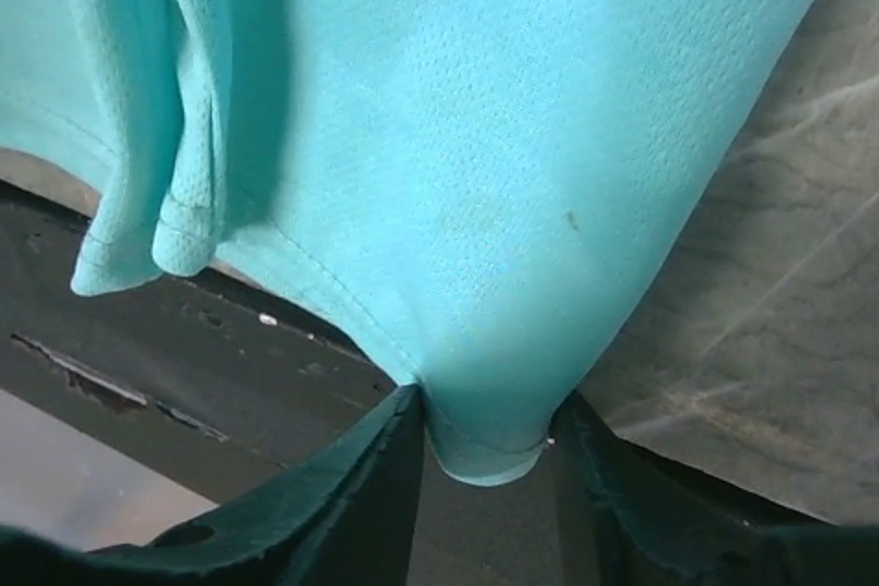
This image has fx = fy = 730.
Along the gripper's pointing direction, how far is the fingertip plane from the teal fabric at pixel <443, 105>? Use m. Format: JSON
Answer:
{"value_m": 0.014}
